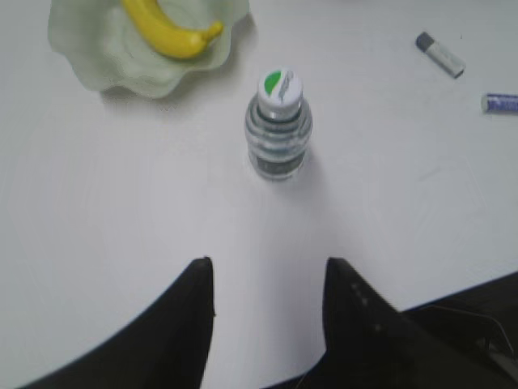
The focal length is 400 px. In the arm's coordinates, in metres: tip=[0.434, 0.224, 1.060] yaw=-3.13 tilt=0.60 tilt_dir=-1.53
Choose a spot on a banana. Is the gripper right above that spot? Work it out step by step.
Banana: at (173, 40)
Going straight down, the gripper lands at: (267, 276)
Error right in the image ≈ -0.104 m
Error up in the image ≈ 0.249 m
Image right, in the arm's axes = (cos(yaw), sin(yaw)) = (cos(-3.13), sin(-3.13)) = (-1.000, -0.012)
Image up, in the arm's axes = (-sin(yaw), cos(yaw)) = (0.012, -1.000)
Move = error right × image right + error up × image up = -0.104 × (-1.000, -0.012) + 0.249 × (0.012, -1.000) = (0.107, -0.248) m
Goal = tip + move = (0.434, 0.224) + (0.107, -0.248) = (0.541, -0.024) m
Distance to move = √(0.107² + (-0.248)²) = 0.270 m
Lined up (within 0.02 m)? 0.270 ≥ 0.02, so no
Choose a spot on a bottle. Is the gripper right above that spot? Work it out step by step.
Bottle: at (279, 119)
Going straight down, the gripper lands at: (267, 276)
Error right in the image ≈ 0.008 m
Error up in the image ≈ 0.114 m
Image right, in the arm's axes = (cos(yaw), sin(yaw)) = (cos(-3.13), sin(-3.13)) = (-1.000, -0.012)
Image up, in the arm's axes = (-sin(yaw), cos(yaw)) = (0.012, -1.000)
Move = error right × image right + error up × image up = 0.008 × (-1.000, -0.012) + 0.114 × (0.012, -1.000) = (-0.007, -0.114) m
Goal = tip + move = (0.434, 0.224) + (-0.007, -0.114) = (0.427, 0.110) m
Distance to move = √((-0.007)² + (-0.114)²) = 0.114 m
Lined up (within 0.02 m)? 0.114 ≥ 0.02, so no
